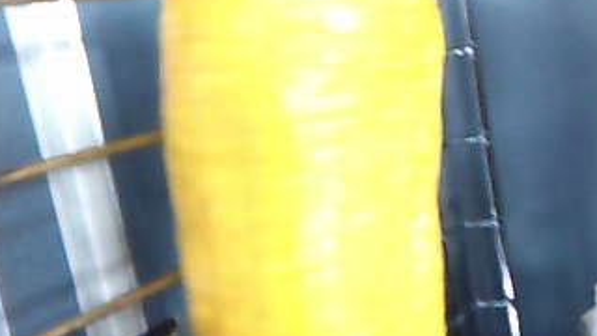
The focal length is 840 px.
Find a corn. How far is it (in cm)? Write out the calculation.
Position in the image: (310, 260)
Edge pixels: (179, 252), (442, 249)
Span in pixels = sqrt((442 - 179)**2 + (252 - 249)**2) = 263 px
True span ~ 4.3 cm
Depth = focal length * true span / span in pixels = 840 * 4.3 / 263 = 13.7 cm
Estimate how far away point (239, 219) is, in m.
0.126
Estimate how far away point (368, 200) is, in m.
0.130
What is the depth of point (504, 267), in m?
0.278
